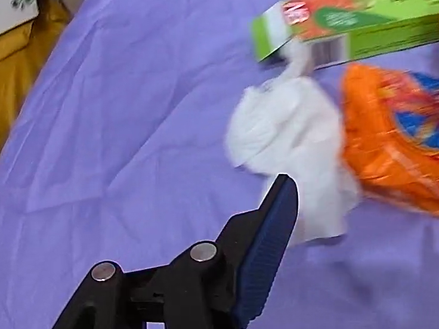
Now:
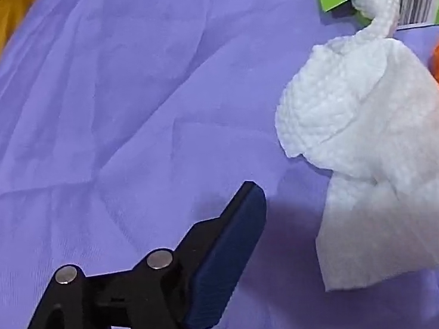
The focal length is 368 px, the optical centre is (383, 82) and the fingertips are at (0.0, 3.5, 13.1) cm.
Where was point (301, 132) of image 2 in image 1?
[241, 148]
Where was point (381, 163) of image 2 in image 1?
[294, 166]
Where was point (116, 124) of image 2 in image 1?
[117, 153]
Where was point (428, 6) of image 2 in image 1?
[338, 48]
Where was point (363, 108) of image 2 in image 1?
[282, 128]
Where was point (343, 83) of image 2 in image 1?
[268, 112]
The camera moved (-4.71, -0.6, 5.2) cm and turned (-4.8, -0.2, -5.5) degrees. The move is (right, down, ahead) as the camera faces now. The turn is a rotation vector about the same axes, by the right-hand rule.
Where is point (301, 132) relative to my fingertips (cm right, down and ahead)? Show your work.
Match in image 1: (241, 148)
Lens distortion: too large to triangulate
Estimated depth ≈ 13.6 cm
Right of the camera = (x - centre x) · depth / focal length = (301 - 383) · 13.6 / 368 = -3.0 cm
Down from the camera = (y - centre y) · depth / focal length = (132 - 82) · 13.6 / 368 = 1.8 cm
From the fingertips = (right, down, depth) - fingertips = (-3.0, 1.8, 13.6) - (0.0, 3.5, 13.1) = (-3.0, -1.7, 0.5) cm
Is that point where the fingertips would close? maybe
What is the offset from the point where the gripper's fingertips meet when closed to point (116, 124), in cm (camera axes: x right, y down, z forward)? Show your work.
Match in image 1: (117, 153)
Lens distortion: too large to triangulate
Estimated depth ≈ 13.8 cm
Right of the camera ≈ -12.5 cm
Down from the camera ≈ 2.0 cm
From the fingertips = (right, down, depth) - fingertips = (-12.5, 2.0, 13.8) - (0.0, 3.5, 13.1) = (-12.5, -1.5, 0.7) cm
Is that point where the fingertips would close? no
